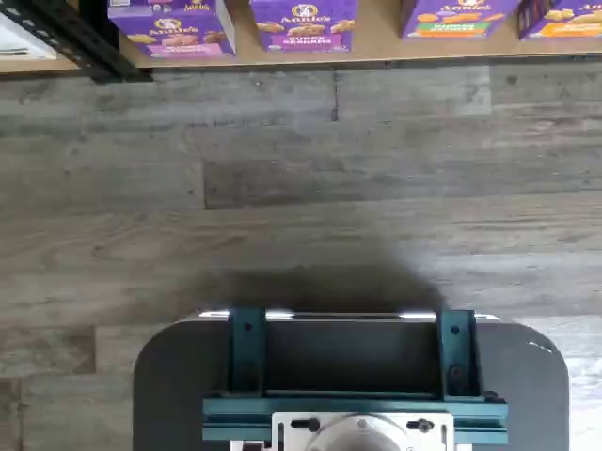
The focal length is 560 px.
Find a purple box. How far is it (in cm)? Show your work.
Pixel: (174, 28)
Endpoints: (119, 29), (225, 29)
Apparent size = 225 - 119 = 106 px
Real size ≈ 14.0 cm
Distance from the camera = focal length × real size / apparent size = 560 × 14.0 / 106 = 74.0 cm
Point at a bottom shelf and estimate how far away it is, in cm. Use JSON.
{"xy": [376, 48], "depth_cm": 92.1}
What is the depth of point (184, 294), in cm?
99.2
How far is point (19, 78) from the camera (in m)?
1.004
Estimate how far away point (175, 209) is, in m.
0.994
